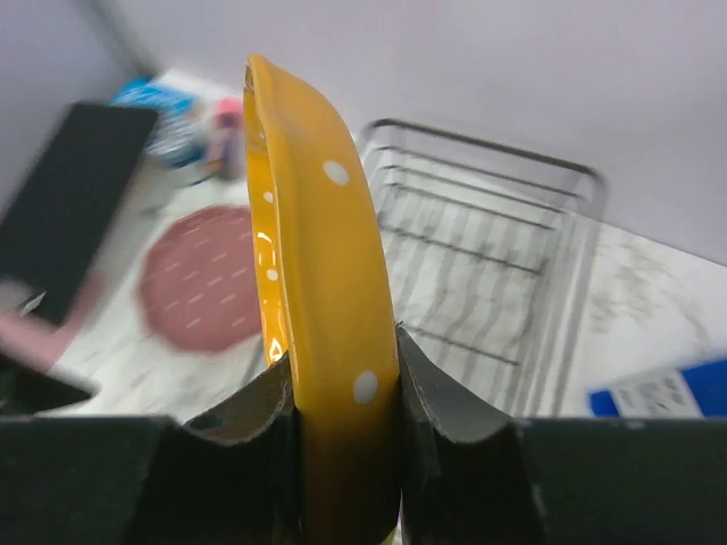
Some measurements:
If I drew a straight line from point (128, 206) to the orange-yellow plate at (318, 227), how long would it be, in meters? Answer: 0.612 m
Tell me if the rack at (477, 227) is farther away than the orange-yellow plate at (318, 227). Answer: yep
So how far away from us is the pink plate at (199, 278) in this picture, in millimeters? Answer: 554 mm
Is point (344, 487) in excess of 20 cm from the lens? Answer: nope
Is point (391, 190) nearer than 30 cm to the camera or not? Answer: nope
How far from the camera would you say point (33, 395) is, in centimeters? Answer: 33.0 cm
